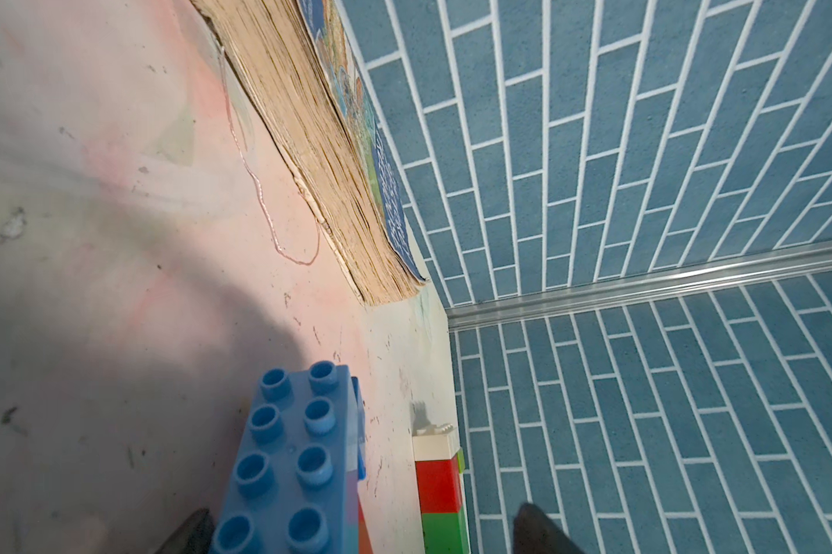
> If a tool sits on the right side of the red square at column 438, row 474 in the camera's view and pushes it sideways, will the red square at column 438, row 474 move away from the gripper?
no
> Suppose a hand presses on the camera-view left side of the green square at column 445, row 527 and shoves it sideways; will the green square at column 445, row 527 go toward the gripper or away from the gripper?
away from the gripper
